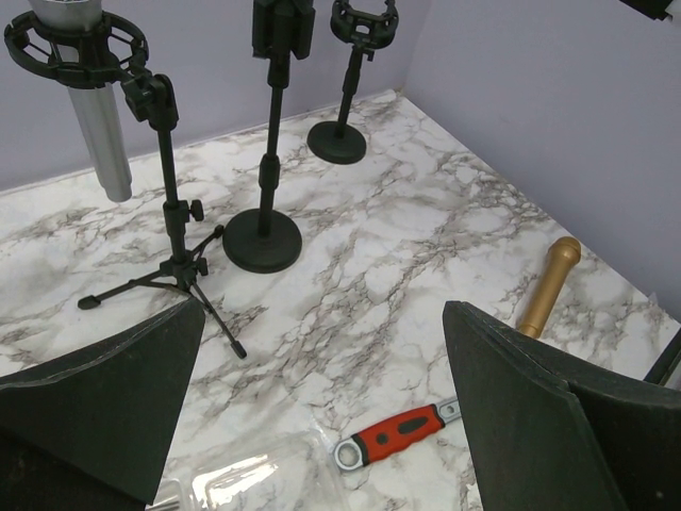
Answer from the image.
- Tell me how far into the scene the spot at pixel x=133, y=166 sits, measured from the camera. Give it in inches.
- 24.8 inches.
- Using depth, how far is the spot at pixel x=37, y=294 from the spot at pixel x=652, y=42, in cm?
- 88.7 centimeters.
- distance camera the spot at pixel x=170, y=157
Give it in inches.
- 13.9 inches.
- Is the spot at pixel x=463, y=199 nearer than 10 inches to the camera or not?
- No.
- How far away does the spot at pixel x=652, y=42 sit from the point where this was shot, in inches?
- 23.6 inches.
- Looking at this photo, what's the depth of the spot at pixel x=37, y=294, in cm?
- 47.7 centimeters.
